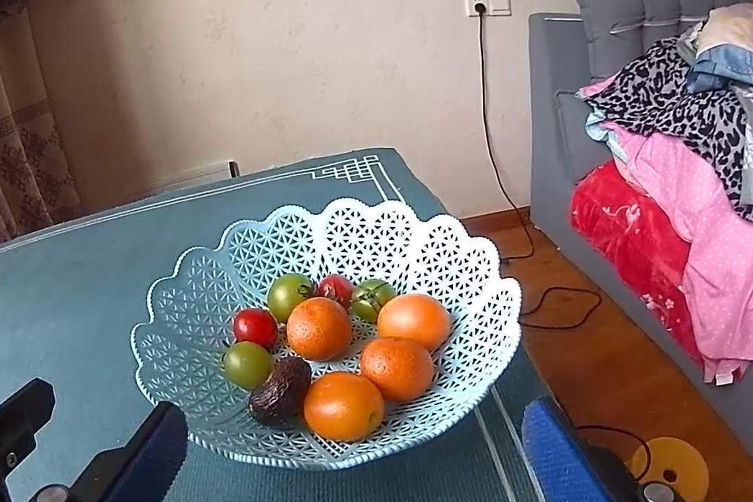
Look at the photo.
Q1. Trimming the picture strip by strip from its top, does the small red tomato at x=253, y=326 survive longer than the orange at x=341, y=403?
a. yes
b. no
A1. b. no

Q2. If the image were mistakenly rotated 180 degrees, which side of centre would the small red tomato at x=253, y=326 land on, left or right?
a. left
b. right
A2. b. right

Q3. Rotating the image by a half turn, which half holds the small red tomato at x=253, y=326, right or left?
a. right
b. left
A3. a. right

